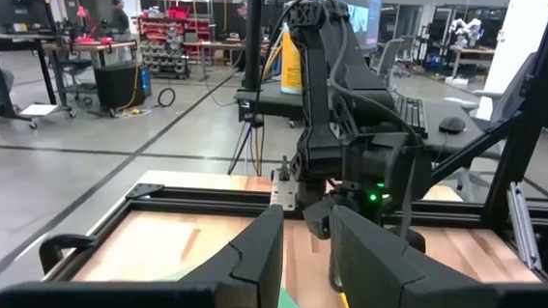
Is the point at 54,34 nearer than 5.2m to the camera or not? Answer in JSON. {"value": true}
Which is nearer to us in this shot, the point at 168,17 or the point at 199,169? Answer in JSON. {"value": "point at 199,169"}
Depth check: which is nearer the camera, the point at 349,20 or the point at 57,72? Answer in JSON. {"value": "point at 349,20"}
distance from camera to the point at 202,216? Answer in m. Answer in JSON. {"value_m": 0.6}
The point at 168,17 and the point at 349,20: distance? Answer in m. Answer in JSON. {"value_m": 4.8}
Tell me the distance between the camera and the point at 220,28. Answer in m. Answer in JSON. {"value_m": 4.8}
